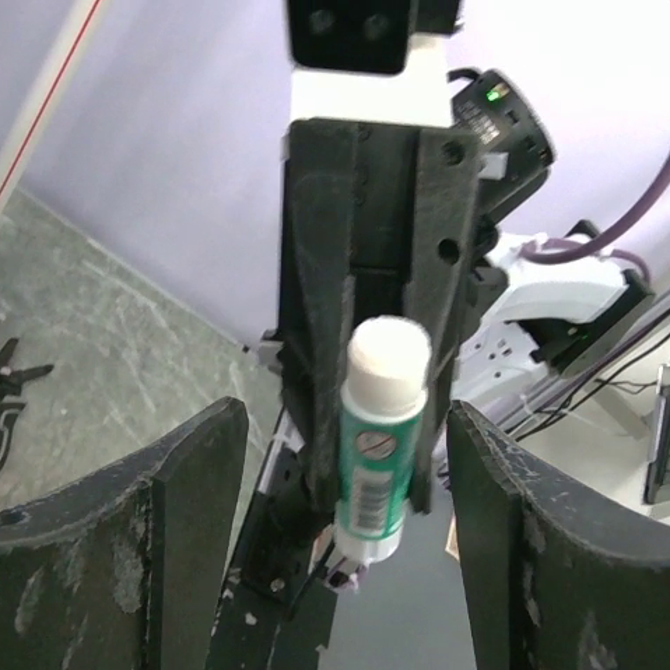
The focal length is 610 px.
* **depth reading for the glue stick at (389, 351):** 0.128 m
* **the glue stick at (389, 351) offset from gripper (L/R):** Right: 0.010 m
